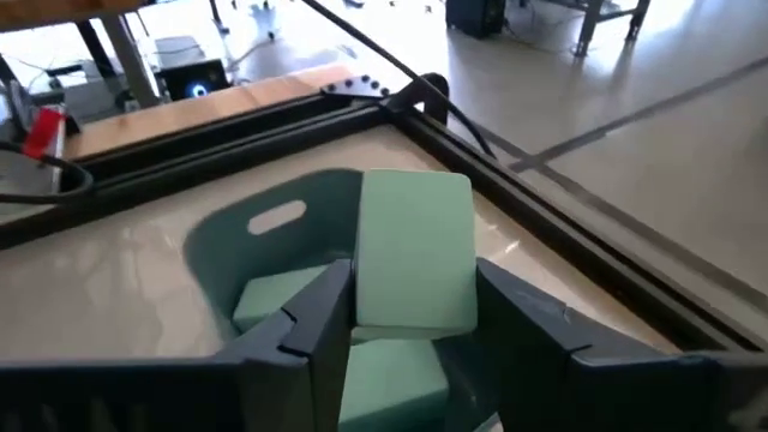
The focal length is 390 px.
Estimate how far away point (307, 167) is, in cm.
32.6
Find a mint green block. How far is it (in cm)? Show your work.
Location: (417, 299)
Edges: (357, 254), (474, 254)
Apparent span = 474 - 357 = 117 px
Real span ≈ 2.9 cm
Depth = focal length · real span / apparent span = 390 · 2.9 / 117 = 9.7 cm
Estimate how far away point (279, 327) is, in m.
0.067
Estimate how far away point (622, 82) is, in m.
2.315
